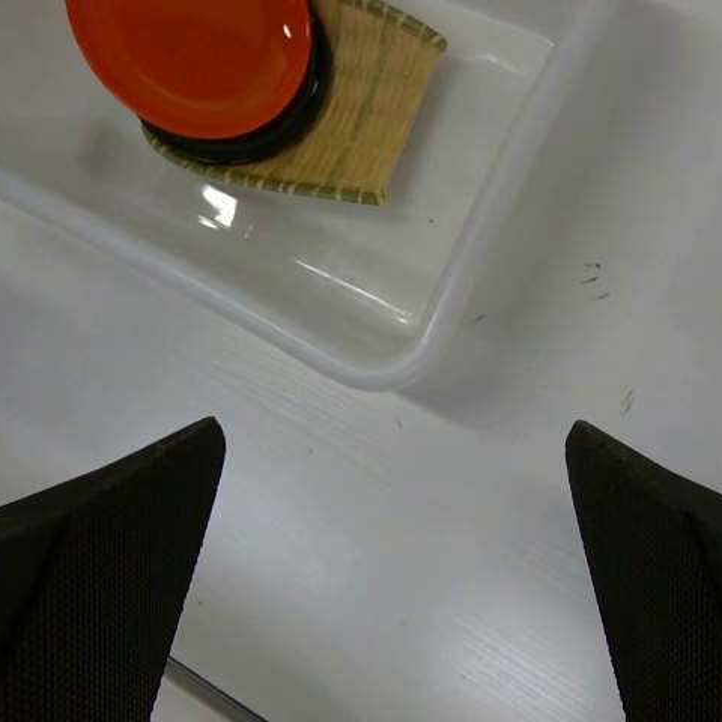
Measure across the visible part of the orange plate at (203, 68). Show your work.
True span ≈ 13.2 cm
Edge pixels: (94, 69), (306, 69)
Span in pixels = 306 − 94 = 212 px
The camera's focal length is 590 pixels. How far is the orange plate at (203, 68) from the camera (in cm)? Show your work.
Distance = focal length × true span / span in pixels = 590 × 13.2 / 212 = 36.7 cm
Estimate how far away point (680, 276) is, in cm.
40.4
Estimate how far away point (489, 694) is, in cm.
40.9
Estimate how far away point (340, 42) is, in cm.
41.9
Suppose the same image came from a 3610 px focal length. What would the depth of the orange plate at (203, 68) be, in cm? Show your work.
Distance = focal length × true span / span in pixels = 3610 × 13.2 / 212 = 224.8 cm
